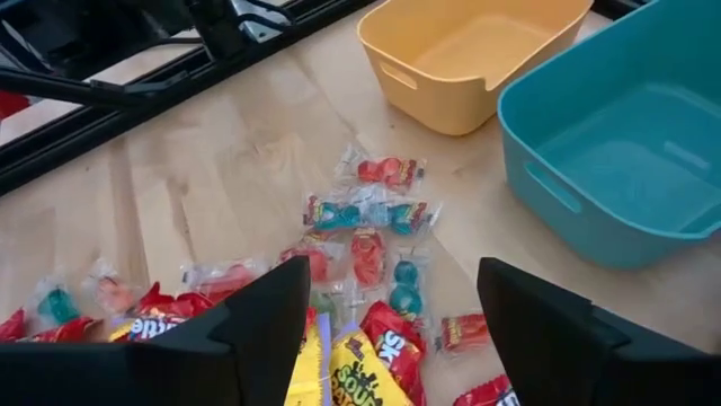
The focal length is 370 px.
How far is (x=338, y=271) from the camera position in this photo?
287 millimetres

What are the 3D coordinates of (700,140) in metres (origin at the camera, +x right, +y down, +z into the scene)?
(0.267, -0.052, 0.284)

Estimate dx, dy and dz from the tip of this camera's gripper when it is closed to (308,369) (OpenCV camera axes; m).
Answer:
(-0.046, 0.090, 0.133)

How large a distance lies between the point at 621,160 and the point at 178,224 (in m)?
0.401

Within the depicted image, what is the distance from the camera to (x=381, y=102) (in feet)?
1.297

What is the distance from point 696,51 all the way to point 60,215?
0.632 metres

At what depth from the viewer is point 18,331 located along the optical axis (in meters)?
0.317

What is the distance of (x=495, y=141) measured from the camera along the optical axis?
0.333 m

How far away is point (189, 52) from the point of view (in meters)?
0.502

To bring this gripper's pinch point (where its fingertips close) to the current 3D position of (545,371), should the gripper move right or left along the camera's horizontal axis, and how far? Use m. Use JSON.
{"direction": "right", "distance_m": 0.027}

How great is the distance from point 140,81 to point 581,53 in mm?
507

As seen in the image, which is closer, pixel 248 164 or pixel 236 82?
pixel 248 164

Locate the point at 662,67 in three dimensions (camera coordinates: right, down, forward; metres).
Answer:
(0.256, -0.117, 0.305)

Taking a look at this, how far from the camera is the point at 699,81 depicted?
0.295m

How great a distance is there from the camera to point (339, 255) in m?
0.293

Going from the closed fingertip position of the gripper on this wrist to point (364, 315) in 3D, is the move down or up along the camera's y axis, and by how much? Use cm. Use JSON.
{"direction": "down", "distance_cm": 6.1}

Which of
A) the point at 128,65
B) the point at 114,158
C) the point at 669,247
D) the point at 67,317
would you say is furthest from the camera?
the point at 128,65

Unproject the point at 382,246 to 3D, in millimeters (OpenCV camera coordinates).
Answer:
(17, 32, 292)

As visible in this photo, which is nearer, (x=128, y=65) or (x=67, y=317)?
(x=67, y=317)

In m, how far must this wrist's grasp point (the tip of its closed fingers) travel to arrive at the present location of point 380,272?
0.176

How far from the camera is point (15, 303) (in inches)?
13.71

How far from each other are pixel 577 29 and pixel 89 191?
0.542 meters

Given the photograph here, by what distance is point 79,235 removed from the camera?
1.254 ft

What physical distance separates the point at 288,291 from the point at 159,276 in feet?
0.992

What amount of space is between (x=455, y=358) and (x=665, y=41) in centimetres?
30.3

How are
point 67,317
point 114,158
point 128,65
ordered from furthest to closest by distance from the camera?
point 128,65, point 114,158, point 67,317
